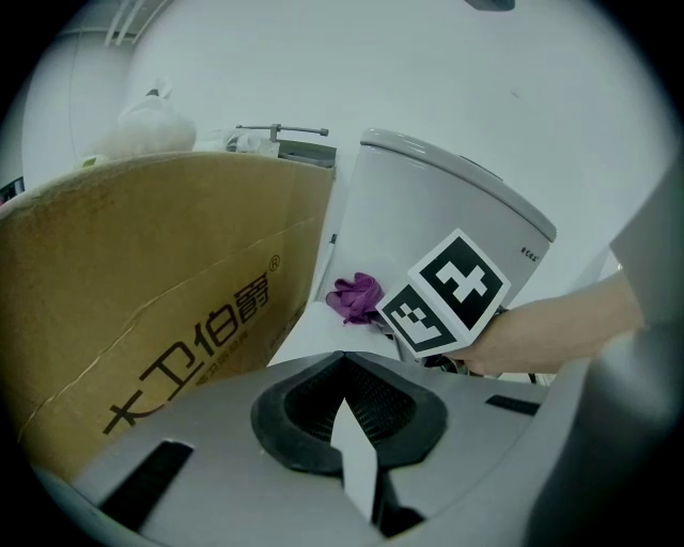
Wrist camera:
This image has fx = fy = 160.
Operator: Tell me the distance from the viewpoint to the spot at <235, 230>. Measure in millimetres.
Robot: 180 millimetres, roughly.
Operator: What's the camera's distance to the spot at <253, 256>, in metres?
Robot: It's about 0.236 metres away.
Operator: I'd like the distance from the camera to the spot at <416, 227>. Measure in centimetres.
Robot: It's roughly 21.6 centimetres from the lens.
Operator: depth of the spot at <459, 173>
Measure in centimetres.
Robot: 16.2 centimetres from the camera.
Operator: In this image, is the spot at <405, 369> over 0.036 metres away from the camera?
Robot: yes
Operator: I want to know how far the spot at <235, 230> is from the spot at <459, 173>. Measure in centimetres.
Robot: Just about 29.6 centimetres.
